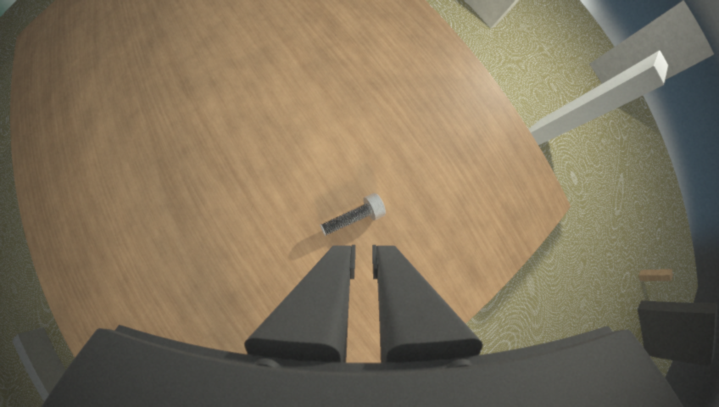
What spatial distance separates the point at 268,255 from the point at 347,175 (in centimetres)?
17.2

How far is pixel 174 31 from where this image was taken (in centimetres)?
42.8

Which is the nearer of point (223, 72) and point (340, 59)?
point (223, 72)

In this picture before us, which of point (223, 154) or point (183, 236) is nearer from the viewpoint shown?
point (183, 236)

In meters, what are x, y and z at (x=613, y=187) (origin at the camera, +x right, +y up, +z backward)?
(2.264, 0.140, -1.877)

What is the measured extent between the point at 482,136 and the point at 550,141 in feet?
5.655

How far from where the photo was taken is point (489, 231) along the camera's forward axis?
48.6 centimetres

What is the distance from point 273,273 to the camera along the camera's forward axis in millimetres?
405

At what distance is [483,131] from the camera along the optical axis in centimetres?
51.7

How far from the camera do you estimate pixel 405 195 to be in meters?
0.464

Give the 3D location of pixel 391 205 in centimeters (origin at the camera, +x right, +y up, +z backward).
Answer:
(5.0, -0.3, -45.6)

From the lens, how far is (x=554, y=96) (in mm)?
1853

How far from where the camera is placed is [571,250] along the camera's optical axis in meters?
1.650

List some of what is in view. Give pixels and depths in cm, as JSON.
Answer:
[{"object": "bolt", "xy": [368, 209], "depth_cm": 42.2}]

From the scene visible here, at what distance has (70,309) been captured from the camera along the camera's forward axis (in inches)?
12.29

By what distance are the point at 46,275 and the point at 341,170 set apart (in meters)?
0.621

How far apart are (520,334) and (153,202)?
6.236 feet

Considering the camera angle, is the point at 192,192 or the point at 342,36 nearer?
the point at 192,192
